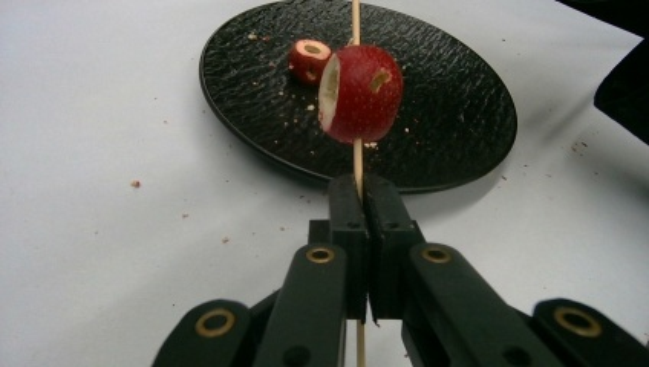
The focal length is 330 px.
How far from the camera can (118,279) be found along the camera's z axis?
0.136 metres

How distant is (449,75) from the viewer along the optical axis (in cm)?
25.1

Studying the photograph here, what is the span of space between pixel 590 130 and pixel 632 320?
15.8 cm

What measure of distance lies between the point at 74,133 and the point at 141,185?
0.056 meters

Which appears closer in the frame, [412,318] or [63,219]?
[412,318]

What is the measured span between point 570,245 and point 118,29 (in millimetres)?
336

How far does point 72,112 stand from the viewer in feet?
0.627

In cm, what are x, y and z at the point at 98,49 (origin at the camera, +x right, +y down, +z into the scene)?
(-15.9, -9.4, 23.1)

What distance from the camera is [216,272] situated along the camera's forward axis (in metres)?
0.144

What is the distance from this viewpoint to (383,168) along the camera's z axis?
0.174 m

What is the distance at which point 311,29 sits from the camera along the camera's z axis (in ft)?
0.865

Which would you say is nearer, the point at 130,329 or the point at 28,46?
the point at 130,329

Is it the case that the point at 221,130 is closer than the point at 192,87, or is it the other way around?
the point at 221,130

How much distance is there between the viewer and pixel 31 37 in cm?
22.9

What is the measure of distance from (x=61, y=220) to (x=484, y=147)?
0.221m

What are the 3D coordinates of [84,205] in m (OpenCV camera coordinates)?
(-0.113, 0.010, 0.155)

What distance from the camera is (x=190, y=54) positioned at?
0.244 metres
